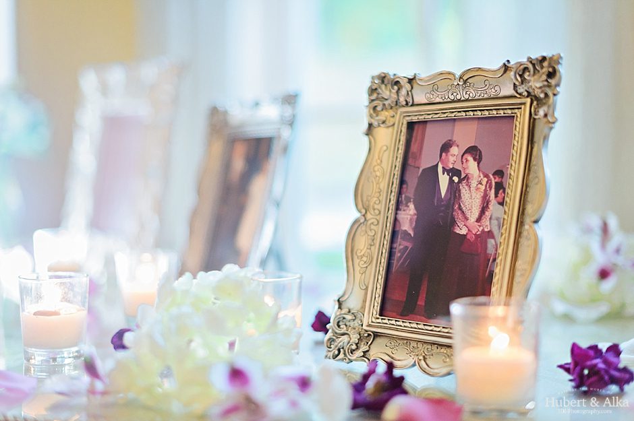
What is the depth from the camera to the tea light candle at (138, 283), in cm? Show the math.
Opposite edges: (133, 251), (133, 316)
Physical size across the view ~ 6.5 cm
Apparent size = 316 - 251 = 65 px
Focal length ~ 880 px
Depth = focal length * physical size / apparent size = 880 * 6.5 / 65 = 88.0 cm
